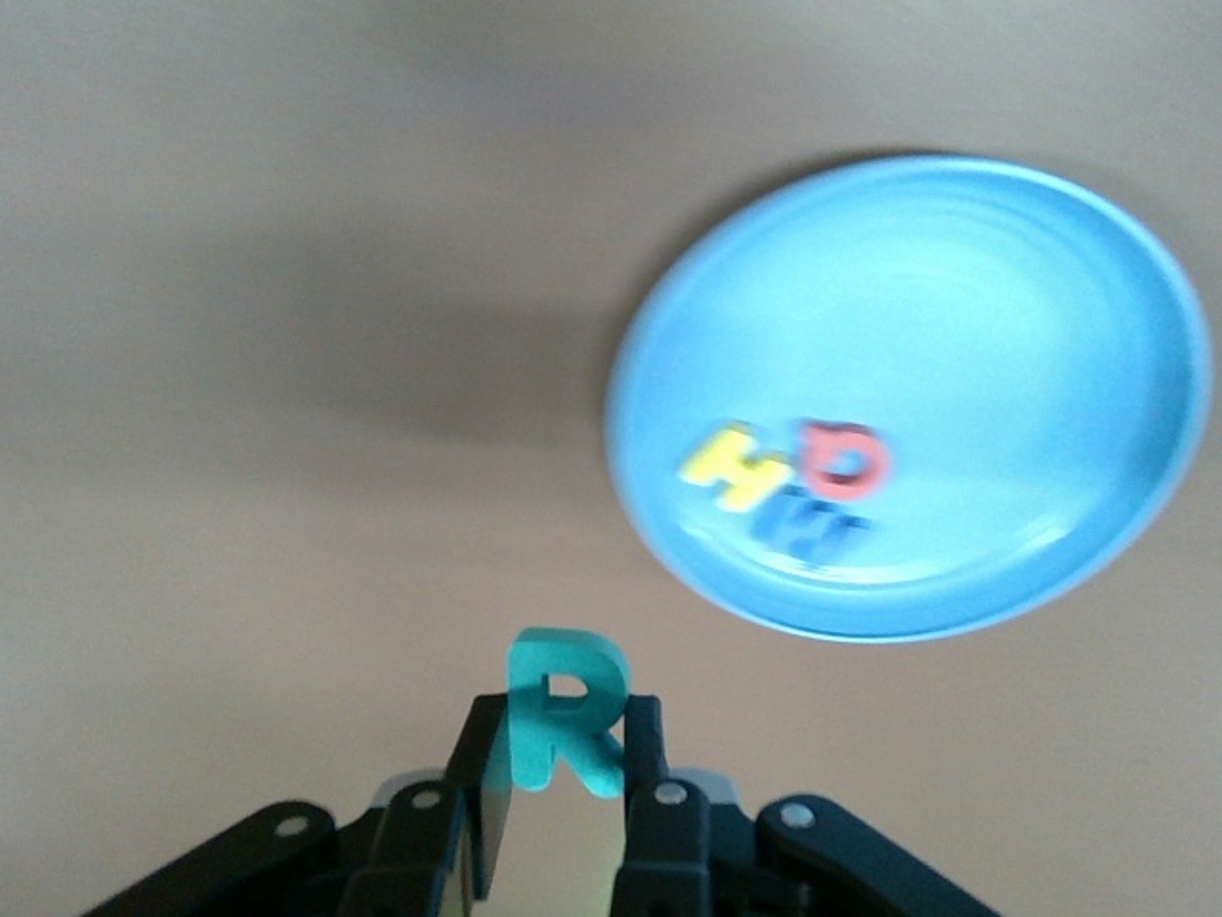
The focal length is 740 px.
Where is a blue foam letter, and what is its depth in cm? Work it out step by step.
Pixel: (554, 726)
Endpoints: (508, 707), (620, 716)
Apparent size = √((620 − 508)² + (716 − 707)²) = 112 px
Real size ≈ 2.3 cm
Depth = focal length × real size ÷ apparent size = 740 × 2.3 ÷ 112 = 15.2 cm
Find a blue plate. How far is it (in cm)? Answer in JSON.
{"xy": [909, 396], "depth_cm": 27.0}
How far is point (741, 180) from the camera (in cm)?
24.1
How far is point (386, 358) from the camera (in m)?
0.29
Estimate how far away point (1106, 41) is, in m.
0.21
